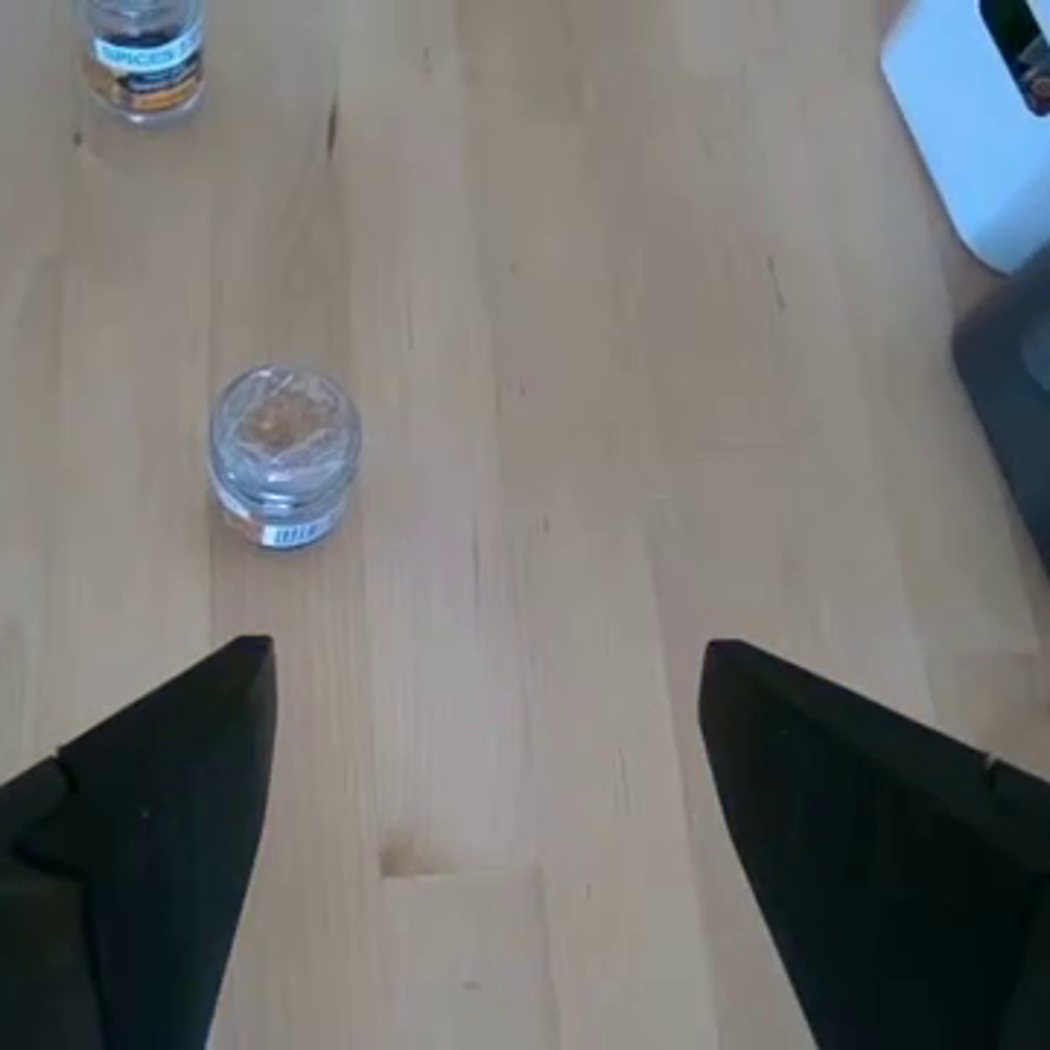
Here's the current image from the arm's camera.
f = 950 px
Question: What would you say the width of the small jar @ x=287, y=424 is?
Answer: Just about 1.5 inches.

Question: How far back from the lens is the small jar @ x=287, y=424?
Answer: 9.6 inches, roughly.

